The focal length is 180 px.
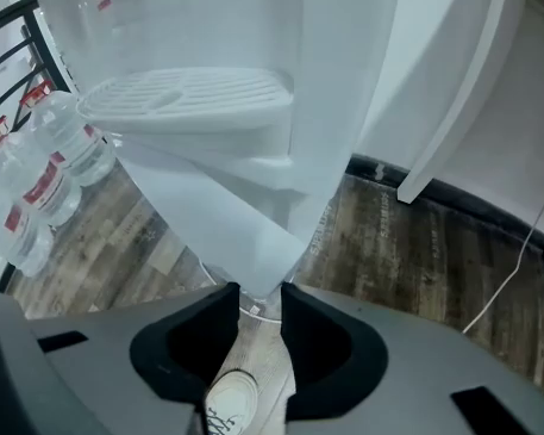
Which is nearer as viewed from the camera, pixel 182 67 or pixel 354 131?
pixel 354 131

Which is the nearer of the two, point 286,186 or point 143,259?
point 286,186

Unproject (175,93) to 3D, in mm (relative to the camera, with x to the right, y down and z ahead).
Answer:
(-49, -63, 71)

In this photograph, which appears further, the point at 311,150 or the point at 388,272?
the point at 388,272

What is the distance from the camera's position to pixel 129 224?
53.4 centimetres

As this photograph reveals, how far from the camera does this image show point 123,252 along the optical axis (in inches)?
19.06

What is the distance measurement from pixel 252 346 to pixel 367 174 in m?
0.61

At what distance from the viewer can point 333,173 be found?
90 mm

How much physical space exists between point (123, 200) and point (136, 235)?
202mm

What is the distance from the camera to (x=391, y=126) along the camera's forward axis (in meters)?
0.41

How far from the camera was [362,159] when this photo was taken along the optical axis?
53.7 cm

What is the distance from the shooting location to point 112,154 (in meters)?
0.68

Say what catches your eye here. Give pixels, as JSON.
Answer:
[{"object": "cabinet door", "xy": [232, 230]}]

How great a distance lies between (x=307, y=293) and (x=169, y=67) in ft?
0.56

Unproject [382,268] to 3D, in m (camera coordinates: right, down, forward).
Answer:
(0.305, 0.145, 0.456)

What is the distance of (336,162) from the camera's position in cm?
7.7

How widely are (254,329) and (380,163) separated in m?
0.60

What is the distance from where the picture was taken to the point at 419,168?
429 mm
